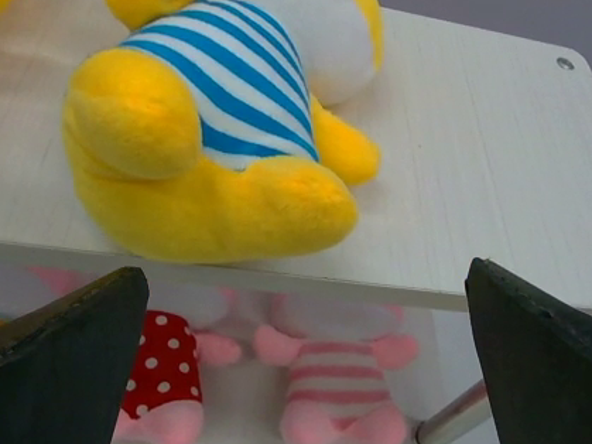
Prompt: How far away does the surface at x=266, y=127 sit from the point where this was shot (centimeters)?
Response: around 18.4 centimeters

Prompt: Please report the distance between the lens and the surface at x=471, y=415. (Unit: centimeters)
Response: around 40.9 centimeters

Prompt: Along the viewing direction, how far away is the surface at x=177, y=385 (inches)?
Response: around 15.7 inches

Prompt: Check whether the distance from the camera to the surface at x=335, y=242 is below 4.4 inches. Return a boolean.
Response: false

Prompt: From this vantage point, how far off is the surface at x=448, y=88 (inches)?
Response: around 11.9 inches

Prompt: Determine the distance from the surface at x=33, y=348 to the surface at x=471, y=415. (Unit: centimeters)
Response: around 37.9 centimeters

